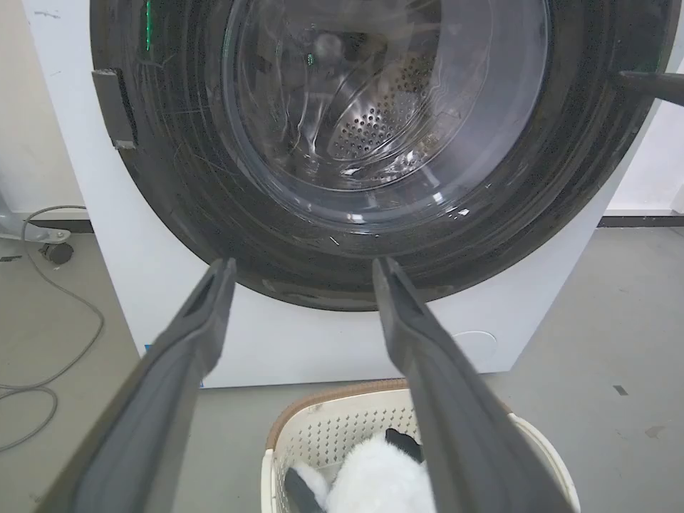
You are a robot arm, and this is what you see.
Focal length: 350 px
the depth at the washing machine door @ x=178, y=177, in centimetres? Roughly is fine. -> 31 centimetres
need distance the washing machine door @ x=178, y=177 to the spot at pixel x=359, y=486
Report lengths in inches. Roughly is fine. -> 15 inches
